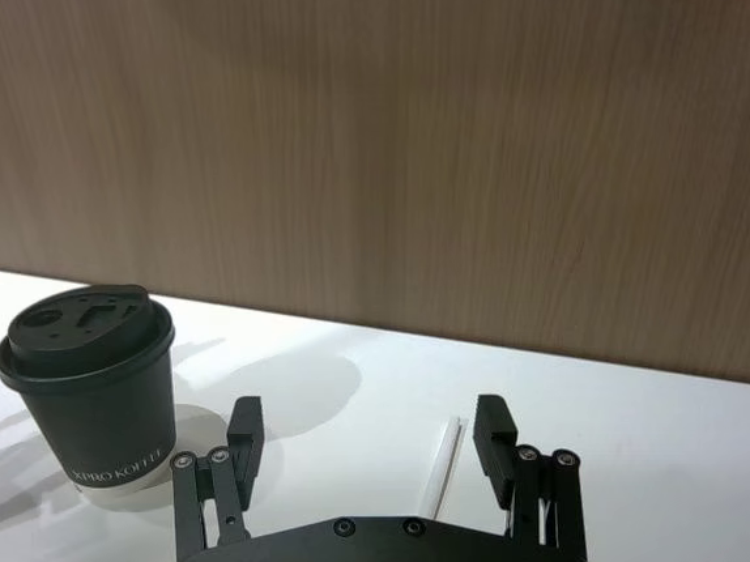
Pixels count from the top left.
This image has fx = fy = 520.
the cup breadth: 76 millimeters
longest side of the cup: 118 millimeters
